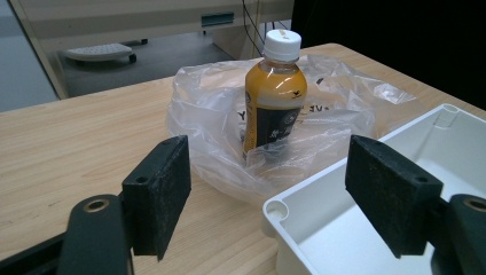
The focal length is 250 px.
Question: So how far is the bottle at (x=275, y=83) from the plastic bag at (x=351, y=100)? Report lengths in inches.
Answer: Approx. 8.2 in

